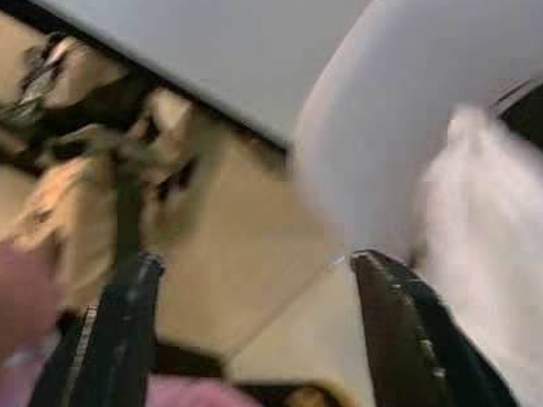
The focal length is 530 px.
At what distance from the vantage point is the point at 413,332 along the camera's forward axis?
0.278 feet

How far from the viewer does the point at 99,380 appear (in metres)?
0.07

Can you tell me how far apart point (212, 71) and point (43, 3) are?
0.918 ft

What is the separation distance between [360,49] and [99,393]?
358 millimetres

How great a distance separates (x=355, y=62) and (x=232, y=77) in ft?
1.72

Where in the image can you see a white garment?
(532,268)

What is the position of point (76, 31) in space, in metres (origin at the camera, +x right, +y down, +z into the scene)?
(-0.306, -0.272, 0.802)

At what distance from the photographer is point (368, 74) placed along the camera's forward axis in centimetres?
38.9

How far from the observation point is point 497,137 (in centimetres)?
33.0

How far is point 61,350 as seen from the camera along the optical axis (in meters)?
0.08

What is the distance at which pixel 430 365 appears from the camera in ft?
0.26

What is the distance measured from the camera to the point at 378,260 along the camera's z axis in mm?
107

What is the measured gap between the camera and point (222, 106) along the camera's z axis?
903 millimetres

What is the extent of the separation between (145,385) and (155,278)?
0.02 metres

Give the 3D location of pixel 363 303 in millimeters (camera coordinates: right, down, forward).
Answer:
(19, 21, 114)
